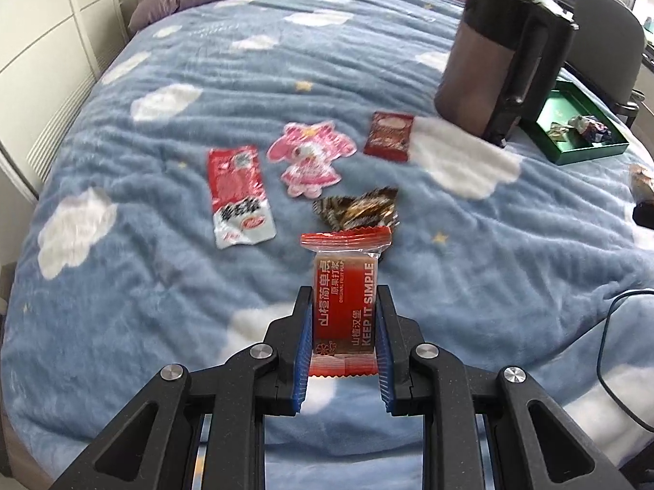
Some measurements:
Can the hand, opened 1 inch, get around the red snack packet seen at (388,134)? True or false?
False.
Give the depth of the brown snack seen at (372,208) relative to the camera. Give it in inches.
11.1 inches.
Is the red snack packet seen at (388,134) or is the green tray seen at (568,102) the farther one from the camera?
The green tray.
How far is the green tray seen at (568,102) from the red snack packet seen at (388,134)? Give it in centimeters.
51.3 centimeters.
